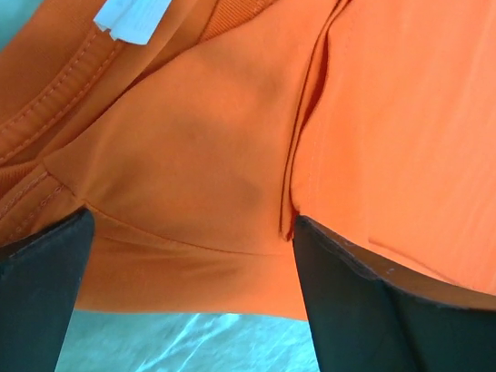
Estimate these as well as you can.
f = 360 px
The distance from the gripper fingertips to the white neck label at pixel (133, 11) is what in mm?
83 millimetres.
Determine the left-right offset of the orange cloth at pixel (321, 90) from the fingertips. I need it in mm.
65 millimetres right.
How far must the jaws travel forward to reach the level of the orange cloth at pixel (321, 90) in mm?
71 millimetres.
